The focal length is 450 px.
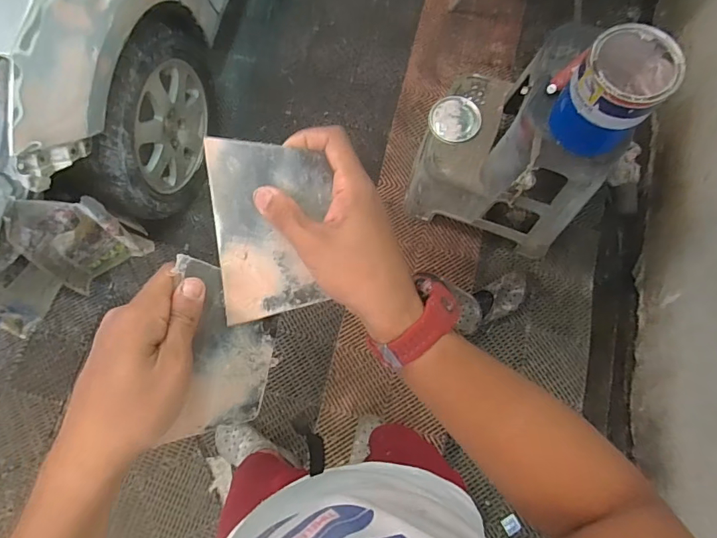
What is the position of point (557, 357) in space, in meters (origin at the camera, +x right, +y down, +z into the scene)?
(0.639, 0.283, 1.445)

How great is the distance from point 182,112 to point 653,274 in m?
1.61

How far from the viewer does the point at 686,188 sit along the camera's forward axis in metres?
1.39

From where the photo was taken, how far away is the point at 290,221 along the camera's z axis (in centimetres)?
32.4

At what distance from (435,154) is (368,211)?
3.479ft

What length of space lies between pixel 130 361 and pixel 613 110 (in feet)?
2.90

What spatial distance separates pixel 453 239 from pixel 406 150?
36.8 centimetres

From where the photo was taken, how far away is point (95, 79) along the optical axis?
1.00 meters

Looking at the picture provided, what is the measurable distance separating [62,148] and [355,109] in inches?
38.17

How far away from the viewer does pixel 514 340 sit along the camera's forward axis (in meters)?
1.45

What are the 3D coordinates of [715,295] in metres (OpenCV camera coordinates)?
(0.939, 0.069, 1.184)

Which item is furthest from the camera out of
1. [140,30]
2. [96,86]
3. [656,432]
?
[656,432]

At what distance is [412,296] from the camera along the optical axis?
0.33 meters

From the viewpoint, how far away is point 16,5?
876 mm

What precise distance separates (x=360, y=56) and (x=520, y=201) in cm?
91.8

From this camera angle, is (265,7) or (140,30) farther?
(265,7)

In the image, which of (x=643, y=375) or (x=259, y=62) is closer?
(x=643, y=375)

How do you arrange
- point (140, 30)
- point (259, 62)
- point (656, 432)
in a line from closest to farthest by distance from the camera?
point (140, 30), point (656, 432), point (259, 62)

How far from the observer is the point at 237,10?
5.768 feet

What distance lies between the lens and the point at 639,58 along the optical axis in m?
0.86

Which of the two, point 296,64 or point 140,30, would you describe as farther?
point 296,64

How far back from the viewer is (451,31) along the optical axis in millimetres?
1768

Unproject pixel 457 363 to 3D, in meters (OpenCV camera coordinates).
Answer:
(0.072, 0.069, 0.326)
